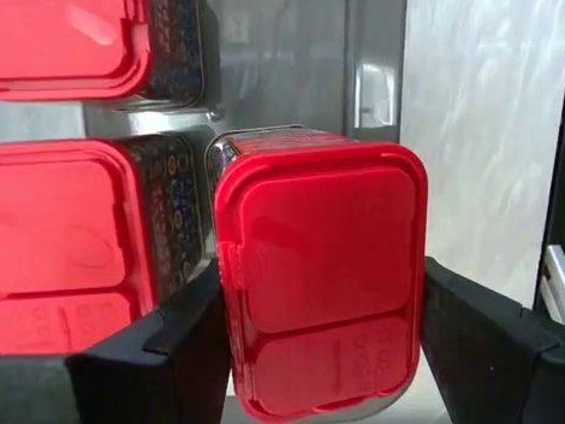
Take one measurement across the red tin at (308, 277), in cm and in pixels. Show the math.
Actual size ≈ 4.6 cm
Opposite edges: (220, 277), (423, 277)
Size in the image = 423 - 220 = 203 px
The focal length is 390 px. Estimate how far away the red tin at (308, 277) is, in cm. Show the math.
Distance = focal length · actual size / size in the image = 390 · 4.6 / 203 = 8.8 cm
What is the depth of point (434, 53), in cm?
18.2
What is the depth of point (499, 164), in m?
0.197
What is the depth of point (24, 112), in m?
0.173
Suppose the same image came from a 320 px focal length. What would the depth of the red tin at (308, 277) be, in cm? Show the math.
Distance = focal length · actual size / size in the image = 320 · 4.6 / 203 = 7.3 cm
